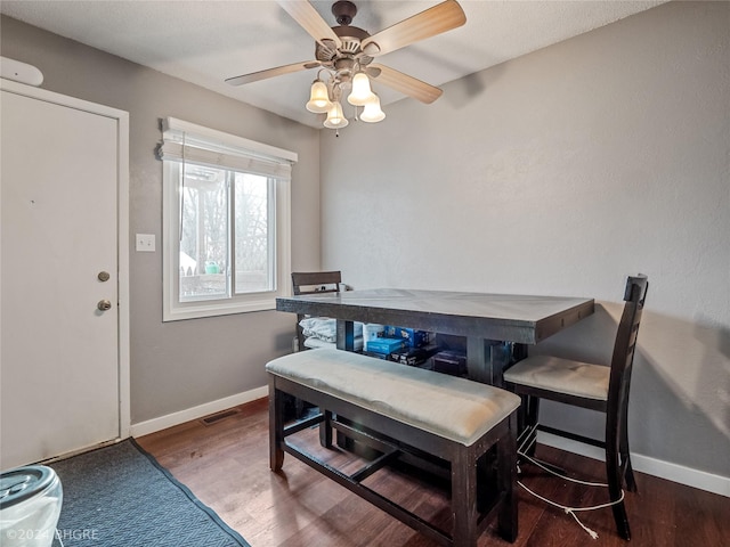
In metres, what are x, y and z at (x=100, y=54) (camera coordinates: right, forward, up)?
(-1.55, 2.07, 1.29)

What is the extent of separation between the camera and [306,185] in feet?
10.6

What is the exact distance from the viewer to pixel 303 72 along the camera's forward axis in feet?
7.64

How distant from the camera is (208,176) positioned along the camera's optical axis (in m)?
2.60

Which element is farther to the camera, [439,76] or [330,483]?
[439,76]

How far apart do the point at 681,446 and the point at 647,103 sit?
169 cm

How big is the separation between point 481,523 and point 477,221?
169cm

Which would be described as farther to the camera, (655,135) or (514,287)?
(514,287)

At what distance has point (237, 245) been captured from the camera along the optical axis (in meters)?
2.79

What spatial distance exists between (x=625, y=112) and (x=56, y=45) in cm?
305

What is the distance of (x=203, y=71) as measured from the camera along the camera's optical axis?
2.30 meters

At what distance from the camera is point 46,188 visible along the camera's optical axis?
1.88 meters

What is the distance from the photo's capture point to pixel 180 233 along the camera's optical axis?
2430 mm

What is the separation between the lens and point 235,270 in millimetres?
2760

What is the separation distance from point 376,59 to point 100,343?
2.38 metres

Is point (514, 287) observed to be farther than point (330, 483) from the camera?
Yes

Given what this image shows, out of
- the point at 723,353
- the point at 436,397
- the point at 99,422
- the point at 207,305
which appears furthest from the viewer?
the point at 207,305

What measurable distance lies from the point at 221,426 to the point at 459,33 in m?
2.76

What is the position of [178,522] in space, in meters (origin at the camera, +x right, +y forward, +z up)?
(-0.77, 1.45, -1.03)

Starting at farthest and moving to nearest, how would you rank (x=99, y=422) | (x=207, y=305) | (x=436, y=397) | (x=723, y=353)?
(x=207, y=305) > (x=99, y=422) > (x=723, y=353) > (x=436, y=397)

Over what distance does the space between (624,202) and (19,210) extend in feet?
10.2

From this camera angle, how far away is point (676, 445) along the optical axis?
172 centimetres

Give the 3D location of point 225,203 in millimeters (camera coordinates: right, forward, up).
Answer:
(-1064, 2689, 534)
